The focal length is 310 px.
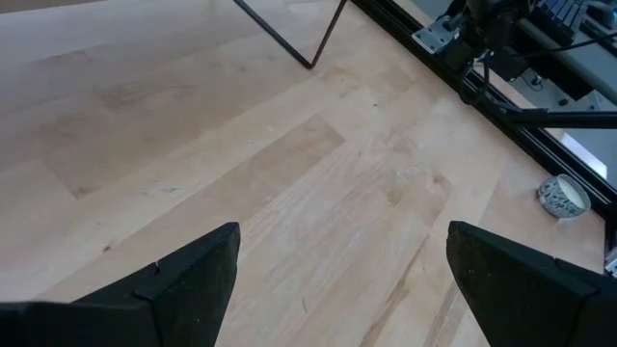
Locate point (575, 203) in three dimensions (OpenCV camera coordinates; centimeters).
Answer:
(37.0, 3.8, 43.2)

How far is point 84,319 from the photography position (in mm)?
44

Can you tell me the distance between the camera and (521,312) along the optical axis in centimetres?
7.3

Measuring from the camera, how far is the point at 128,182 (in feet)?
0.83

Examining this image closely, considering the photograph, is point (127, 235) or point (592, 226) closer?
point (127, 235)

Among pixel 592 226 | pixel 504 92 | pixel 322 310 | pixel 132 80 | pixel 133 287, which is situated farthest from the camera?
pixel 504 92

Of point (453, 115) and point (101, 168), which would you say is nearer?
point (101, 168)

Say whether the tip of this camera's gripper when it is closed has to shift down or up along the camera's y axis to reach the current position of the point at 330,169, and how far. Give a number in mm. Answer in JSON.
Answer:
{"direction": "up", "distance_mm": 27}

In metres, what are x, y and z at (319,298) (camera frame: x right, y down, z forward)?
(0.007, 0.103, 0.263)

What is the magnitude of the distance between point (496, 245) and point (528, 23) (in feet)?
2.72

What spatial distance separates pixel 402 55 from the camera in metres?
0.54

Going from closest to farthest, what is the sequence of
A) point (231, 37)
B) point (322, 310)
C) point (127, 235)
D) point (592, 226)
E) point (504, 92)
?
point (127, 235), point (322, 310), point (231, 37), point (592, 226), point (504, 92)

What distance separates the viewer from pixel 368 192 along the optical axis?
0.35 metres

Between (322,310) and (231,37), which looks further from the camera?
(231,37)

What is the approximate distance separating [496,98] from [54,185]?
0.63 metres

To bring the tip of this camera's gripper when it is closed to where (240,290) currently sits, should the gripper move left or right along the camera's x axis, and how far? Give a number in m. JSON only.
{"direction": "left", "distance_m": 0.065}

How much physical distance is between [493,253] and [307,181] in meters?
0.24

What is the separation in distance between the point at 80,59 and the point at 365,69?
35.4 centimetres

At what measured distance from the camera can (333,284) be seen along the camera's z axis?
0.898 ft

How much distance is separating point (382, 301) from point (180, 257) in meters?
0.24

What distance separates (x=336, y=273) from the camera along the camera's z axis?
281 millimetres

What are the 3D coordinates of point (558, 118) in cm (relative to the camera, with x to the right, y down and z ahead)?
(38.3, -9.1, 47.7)

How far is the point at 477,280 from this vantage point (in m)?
0.09

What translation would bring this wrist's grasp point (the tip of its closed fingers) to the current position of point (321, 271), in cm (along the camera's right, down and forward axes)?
(-0.1, 6.5, 16.7)

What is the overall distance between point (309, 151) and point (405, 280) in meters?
0.16

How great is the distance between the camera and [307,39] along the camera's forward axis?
1.487 ft

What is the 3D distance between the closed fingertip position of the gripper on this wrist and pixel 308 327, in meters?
0.17
